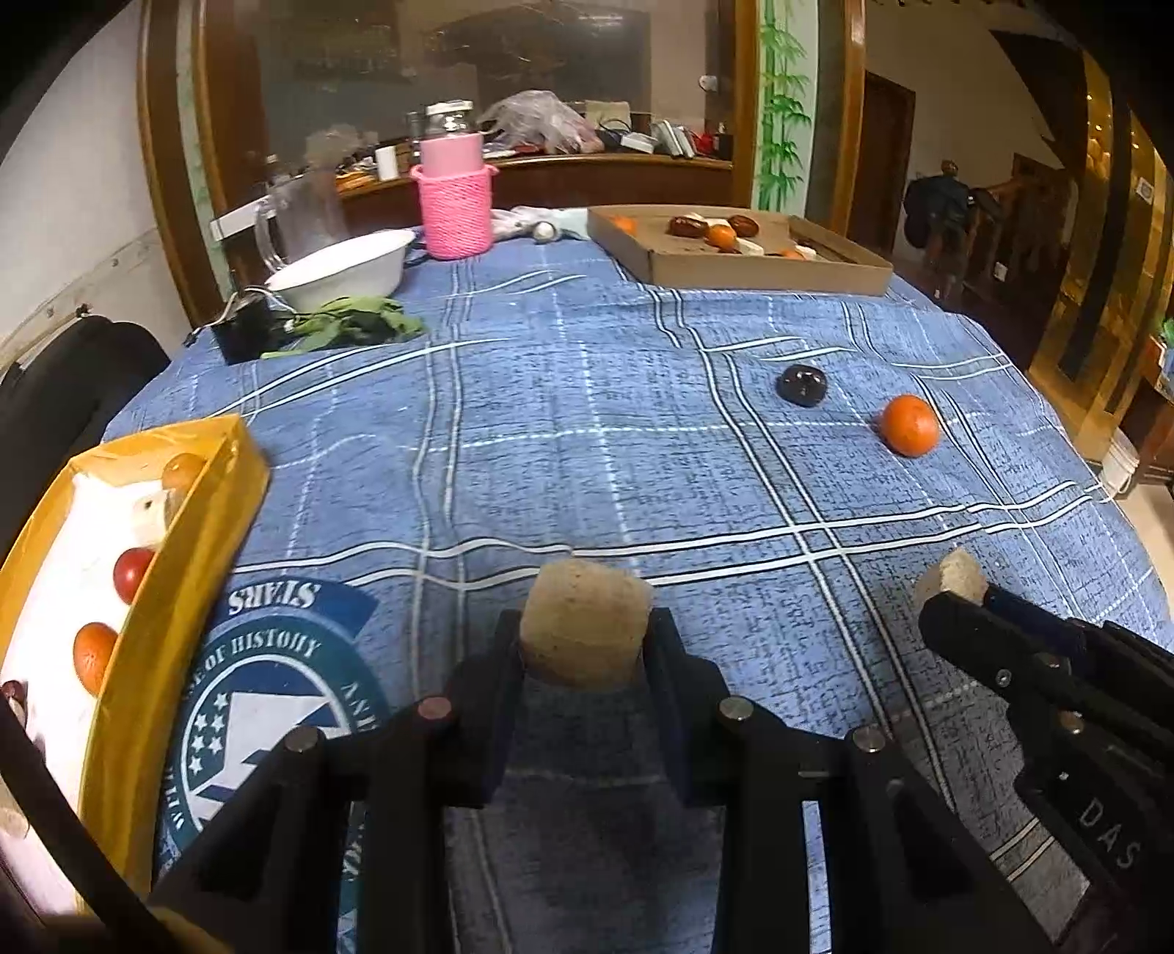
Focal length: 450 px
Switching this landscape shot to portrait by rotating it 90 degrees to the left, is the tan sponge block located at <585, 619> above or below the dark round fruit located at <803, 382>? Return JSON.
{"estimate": "below"}
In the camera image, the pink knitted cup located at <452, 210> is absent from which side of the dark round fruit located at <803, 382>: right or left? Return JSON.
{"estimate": "right"}
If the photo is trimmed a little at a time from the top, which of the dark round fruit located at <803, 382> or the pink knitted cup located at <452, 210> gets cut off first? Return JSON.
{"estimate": "the pink knitted cup"}
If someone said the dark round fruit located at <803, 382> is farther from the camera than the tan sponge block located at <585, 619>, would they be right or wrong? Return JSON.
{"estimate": "right"}
